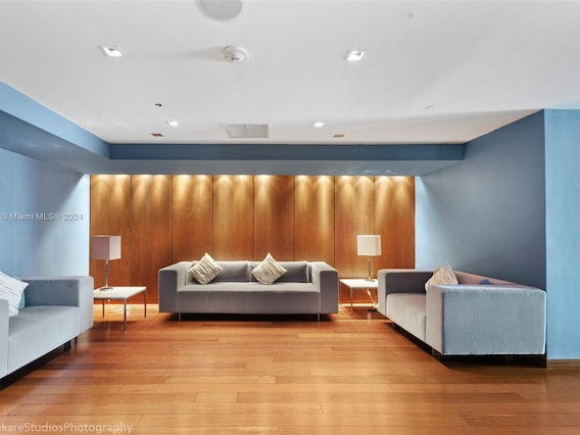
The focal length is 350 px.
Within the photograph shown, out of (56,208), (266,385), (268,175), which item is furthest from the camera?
(268,175)

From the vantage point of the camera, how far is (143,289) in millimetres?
4876

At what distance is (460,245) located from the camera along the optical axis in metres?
4.86

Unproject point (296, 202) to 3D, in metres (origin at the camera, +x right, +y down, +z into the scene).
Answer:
(0.11, -0.26, 6.20)

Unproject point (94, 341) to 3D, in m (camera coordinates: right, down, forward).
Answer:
(-2.25, 1.43, 3.96)

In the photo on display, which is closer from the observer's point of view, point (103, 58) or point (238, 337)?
point (103, 58)

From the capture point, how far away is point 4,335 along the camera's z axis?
2.64m

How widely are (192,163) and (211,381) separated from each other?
3.10 metres

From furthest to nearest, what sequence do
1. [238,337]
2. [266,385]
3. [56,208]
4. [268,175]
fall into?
[268,175] > [56,208] > [238,337] > [266,385]

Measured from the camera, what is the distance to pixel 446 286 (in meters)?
3.46

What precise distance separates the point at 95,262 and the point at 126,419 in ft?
14.1

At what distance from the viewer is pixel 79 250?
5621mm

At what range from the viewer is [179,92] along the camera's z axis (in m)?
3.02

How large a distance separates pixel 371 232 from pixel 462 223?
172 cm

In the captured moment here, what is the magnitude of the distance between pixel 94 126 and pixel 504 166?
4.67 metres

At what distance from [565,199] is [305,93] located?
266 cm

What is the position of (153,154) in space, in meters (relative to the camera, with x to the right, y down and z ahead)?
(-1.92, -0.88, 4.87)

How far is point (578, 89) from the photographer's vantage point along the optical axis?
3006mm

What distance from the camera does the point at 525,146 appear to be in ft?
12.1

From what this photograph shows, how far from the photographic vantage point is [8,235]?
3.97 m

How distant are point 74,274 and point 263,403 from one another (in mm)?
4348

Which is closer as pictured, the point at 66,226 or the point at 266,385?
the point at 266,385

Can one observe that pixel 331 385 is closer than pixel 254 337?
Yes
